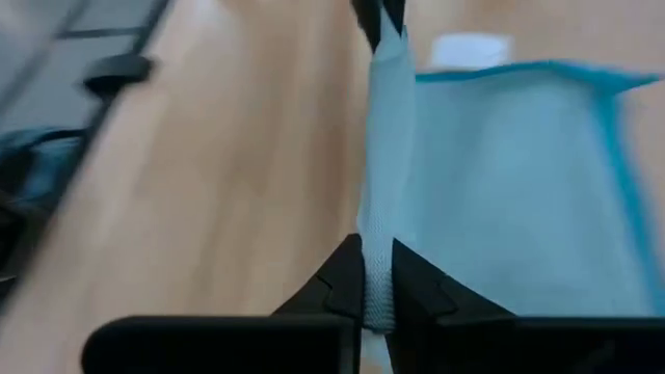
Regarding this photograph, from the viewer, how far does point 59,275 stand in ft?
0.624

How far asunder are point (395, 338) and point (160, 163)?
0.201 m

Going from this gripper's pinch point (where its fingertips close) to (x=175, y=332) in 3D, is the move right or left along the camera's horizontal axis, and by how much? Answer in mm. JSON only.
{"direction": "left", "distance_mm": 27}

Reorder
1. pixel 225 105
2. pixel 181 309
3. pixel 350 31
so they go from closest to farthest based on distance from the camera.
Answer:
pixel 181 309 < pixel 225 105 < pixel 350 31

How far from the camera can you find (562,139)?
7.43 inches

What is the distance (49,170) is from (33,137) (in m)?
0.024

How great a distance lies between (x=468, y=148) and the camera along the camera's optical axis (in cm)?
19.5

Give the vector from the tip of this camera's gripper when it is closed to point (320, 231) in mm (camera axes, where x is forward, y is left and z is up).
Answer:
(76, 18, -4)

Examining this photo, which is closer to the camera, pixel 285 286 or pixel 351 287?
pixel 351 287

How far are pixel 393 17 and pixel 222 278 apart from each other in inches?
6.13

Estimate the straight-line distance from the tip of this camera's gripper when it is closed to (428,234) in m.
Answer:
0.074

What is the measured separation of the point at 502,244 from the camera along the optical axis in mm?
165

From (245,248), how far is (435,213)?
0.342ft

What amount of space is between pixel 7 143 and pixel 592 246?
1.079 feet

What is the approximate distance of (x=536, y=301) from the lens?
5.93 inches

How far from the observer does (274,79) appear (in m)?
0.252

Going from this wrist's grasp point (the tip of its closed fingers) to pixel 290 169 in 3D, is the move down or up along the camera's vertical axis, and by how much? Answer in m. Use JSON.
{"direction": "up", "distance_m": 0.030}

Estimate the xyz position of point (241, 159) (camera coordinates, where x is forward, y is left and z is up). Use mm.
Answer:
(217, 59, 19)

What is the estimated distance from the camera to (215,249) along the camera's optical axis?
0.187 meters

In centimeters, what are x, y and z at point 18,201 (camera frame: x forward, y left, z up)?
(19.6, 18.6, -0.7)

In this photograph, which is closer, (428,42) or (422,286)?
(422,286)

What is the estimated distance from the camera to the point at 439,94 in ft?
0.716

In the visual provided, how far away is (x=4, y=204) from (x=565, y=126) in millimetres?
319

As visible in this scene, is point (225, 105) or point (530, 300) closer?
point (530, 300)

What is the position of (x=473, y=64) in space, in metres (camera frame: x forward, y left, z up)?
(0.235, -0.098, 0.087)

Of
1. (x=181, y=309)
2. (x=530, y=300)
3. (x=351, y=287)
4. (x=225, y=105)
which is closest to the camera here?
(x=351, y=287)

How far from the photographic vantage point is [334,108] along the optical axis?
230 millimetres
